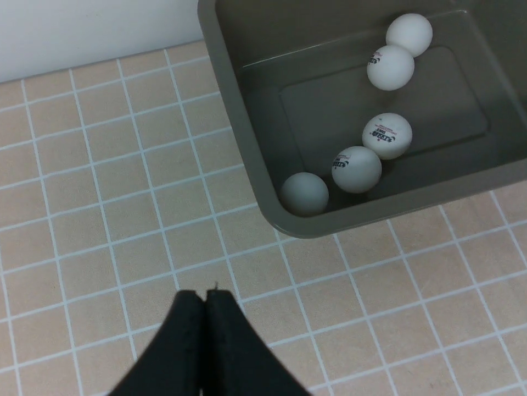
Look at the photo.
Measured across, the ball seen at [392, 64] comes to 4 cm.
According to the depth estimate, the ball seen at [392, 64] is 44 cm from the camera.
